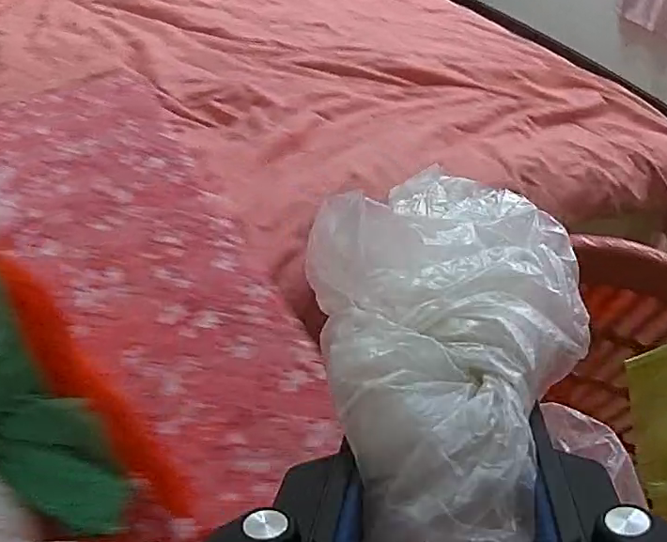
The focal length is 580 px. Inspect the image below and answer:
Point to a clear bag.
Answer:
(451,335)

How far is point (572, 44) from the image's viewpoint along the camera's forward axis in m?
2.569

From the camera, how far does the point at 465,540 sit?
85mm

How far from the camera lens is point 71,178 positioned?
356 mm

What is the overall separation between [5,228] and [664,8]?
2.596 meters

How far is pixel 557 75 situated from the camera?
46.99 inches

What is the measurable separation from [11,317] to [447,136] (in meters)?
0.827

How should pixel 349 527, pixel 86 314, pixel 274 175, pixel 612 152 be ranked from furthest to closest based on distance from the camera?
pixel 612 152
pixel 274 175
pixel 86 314
pixel 349 527

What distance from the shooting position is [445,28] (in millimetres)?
1390

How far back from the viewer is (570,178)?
2.838 ft

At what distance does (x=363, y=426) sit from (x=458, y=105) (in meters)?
0.994

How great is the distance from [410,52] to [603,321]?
1004 millimetres

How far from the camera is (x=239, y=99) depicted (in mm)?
995

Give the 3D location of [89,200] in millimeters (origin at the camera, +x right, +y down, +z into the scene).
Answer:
(-155, -43, 341)

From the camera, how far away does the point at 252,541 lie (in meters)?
0.075

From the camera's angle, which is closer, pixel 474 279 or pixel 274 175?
pixel 474 279

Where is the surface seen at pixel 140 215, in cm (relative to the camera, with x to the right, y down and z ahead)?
(-11.6, -3.2, 33.2)

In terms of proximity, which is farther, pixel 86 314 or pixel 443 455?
pixel 86 314
